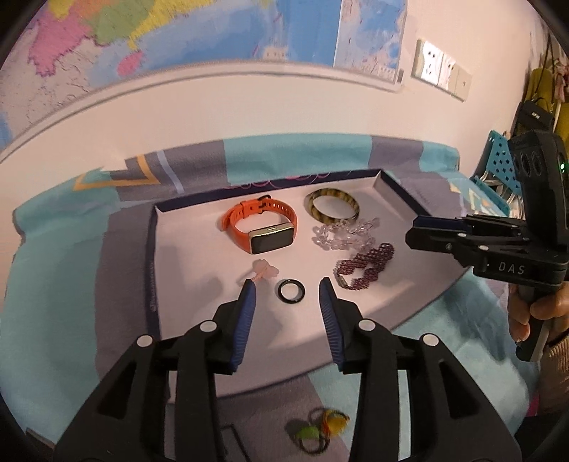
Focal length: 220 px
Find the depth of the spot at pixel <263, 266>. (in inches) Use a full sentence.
The estimated depth of the spot at pixel <263, 266> from the camera is 7.3 inches.
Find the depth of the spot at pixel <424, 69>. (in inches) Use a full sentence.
The estimated depth of the spot at pixel <424, 69> from the camera is 10.8 inches.
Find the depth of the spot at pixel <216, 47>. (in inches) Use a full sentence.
The estimated depth of the spot at pixel <216, 47> from the camera is 7.3 inches.
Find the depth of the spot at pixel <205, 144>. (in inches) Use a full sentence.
The estimated depth of the spot at pixel <205, 144> from the camera is 10.4 inches.
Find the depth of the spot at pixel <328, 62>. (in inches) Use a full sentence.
The estimated depth of the spot at pixel <328, 62> from the camera is 9.6 inches.
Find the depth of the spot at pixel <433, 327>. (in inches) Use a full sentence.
The estimated depth of the spot at pixel <433, 327> from the camera is 6.1 inches.
